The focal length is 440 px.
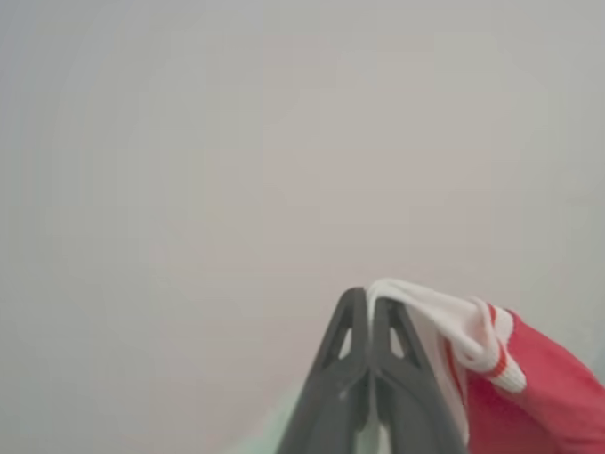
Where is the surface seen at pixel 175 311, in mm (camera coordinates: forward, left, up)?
(320, 87, -59)

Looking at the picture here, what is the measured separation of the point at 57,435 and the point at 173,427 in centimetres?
7.3

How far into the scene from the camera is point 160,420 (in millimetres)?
332

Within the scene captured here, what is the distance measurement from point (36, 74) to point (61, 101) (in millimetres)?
18

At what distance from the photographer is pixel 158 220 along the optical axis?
304mm

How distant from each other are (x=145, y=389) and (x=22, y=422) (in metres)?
0.072

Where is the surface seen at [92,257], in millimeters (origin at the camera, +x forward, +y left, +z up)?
(294, 130, -19)

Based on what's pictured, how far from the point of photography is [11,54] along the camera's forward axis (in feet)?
0.850

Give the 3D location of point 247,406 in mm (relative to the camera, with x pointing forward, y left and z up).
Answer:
(358, 43, -144)

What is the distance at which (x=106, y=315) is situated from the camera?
0.303 meters

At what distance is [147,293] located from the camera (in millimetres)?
310

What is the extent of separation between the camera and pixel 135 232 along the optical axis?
0.300 m

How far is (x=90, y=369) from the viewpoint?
0.307m

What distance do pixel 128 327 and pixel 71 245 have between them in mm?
65

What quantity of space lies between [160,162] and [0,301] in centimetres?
12.2

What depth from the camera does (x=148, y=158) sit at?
0.294m

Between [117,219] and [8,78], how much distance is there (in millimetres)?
95

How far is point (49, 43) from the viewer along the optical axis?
0.867 feet
